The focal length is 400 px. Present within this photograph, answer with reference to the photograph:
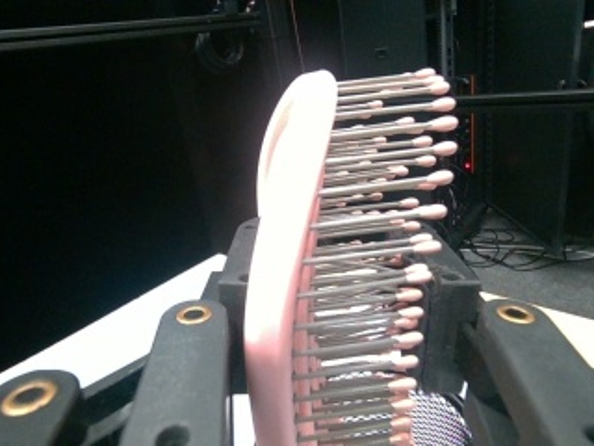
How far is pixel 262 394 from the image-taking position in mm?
71

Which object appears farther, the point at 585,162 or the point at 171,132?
the point at 585,162

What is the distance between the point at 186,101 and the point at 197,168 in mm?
199

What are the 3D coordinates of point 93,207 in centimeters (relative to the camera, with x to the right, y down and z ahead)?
(-53.0, -4.1, 104.7)

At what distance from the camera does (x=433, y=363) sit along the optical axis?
0.082 m

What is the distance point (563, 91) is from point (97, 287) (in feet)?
3.963

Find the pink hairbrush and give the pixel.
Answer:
[296,270]

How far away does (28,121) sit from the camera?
35.82 inches

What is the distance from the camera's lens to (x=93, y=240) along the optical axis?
1.062 metres

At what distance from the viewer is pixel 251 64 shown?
4.309 feet

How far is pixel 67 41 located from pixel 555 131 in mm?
1451

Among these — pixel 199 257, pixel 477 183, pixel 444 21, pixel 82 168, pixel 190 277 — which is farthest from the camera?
pixel 477 183

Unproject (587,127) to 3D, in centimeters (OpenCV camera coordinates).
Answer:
(111.4, -36.7, 153.5)

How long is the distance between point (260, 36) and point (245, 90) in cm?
17.0

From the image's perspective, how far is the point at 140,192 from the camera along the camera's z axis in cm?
113.3

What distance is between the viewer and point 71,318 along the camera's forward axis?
1.057 m

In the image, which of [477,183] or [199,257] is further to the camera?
[477,183]

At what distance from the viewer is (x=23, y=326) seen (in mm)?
978
